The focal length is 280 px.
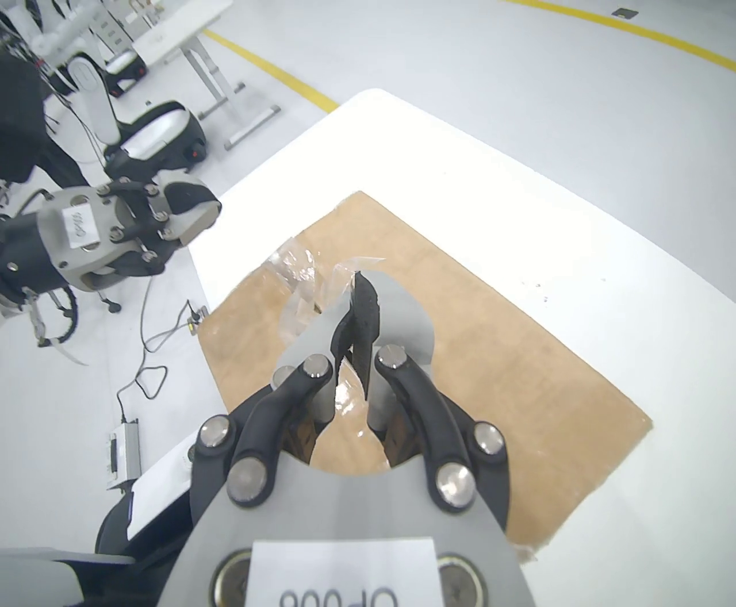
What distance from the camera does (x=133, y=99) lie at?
2885mm

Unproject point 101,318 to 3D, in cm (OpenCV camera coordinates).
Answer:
(-151.2, 14.3, 159.5)

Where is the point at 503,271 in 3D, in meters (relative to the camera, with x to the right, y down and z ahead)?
(0.208, -0.032, 0.380)

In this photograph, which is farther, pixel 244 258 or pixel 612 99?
pixel 612 99

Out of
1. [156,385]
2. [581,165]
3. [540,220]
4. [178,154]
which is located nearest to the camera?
[540,220]

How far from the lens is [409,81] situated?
1582 mm

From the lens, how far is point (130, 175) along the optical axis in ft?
5.512

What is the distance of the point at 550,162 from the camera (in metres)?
1.090

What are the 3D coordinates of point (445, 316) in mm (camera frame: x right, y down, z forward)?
(71, 18, 217)

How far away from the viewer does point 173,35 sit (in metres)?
1.402

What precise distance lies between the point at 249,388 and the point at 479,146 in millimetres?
531

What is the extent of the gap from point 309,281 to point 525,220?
1.117 feet

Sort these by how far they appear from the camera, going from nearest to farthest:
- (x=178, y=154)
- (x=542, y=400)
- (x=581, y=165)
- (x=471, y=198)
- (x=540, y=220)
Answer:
(x=542, y=400) → (x=540, y=220) → (x=471, y=198) → (x=581, y=165) → (x=178, y=154)

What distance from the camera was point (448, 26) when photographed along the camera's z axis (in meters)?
1.696

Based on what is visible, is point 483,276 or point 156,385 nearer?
point 483,276

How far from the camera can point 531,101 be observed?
1242 mm

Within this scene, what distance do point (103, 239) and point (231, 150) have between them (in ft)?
6.825

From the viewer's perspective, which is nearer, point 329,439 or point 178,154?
point 329,439

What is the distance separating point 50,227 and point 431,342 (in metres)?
0.253

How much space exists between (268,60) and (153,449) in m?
2.952

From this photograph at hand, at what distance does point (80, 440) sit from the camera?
1.277m

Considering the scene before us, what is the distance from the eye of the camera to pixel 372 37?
193.0 centimetres

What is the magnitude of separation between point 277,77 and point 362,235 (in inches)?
101.07
